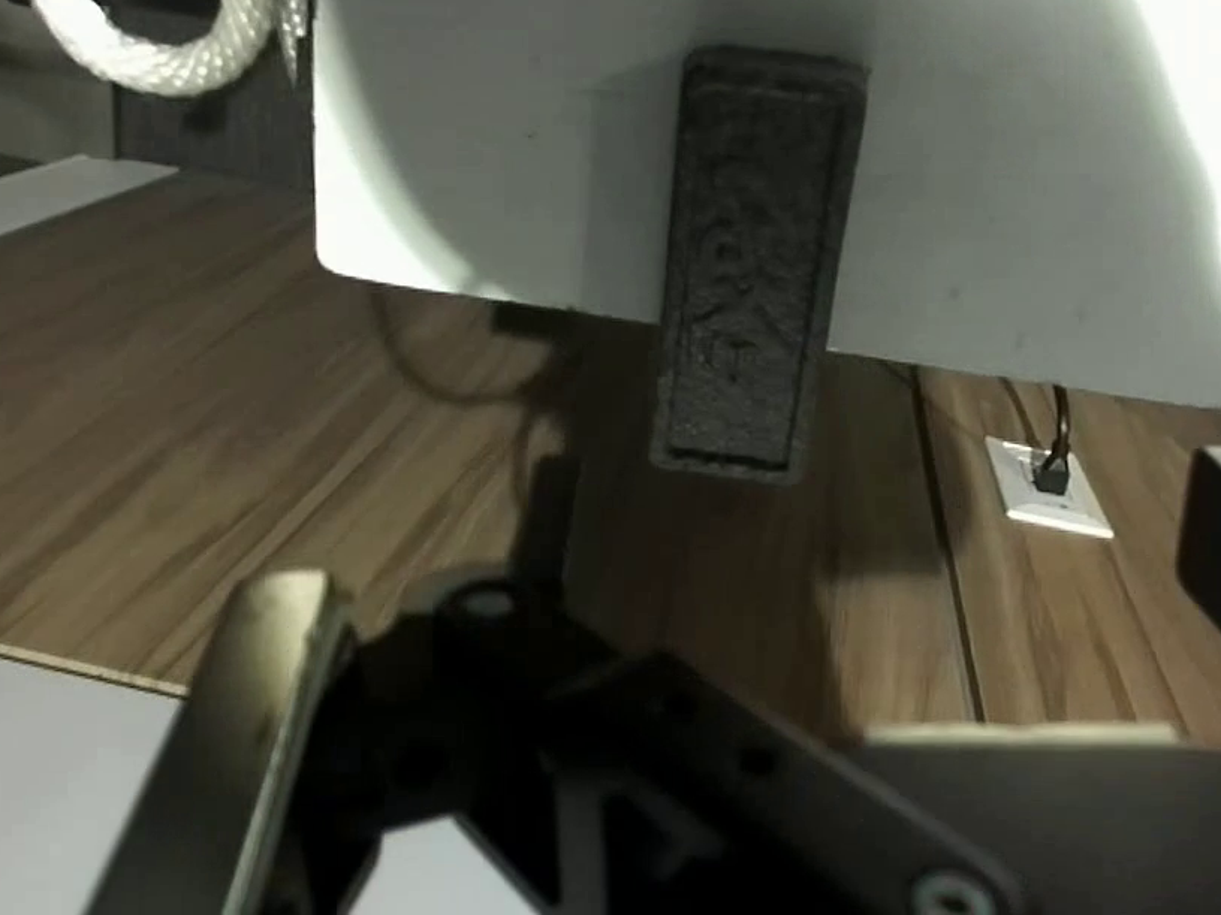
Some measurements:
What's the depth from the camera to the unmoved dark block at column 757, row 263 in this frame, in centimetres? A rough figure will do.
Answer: 32
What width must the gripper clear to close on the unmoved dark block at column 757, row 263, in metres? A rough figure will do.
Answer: 0.05
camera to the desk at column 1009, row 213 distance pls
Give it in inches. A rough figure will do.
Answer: 13
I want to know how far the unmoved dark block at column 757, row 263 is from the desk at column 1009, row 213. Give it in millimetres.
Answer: 76
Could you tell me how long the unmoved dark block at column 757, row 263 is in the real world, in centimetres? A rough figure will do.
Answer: 13
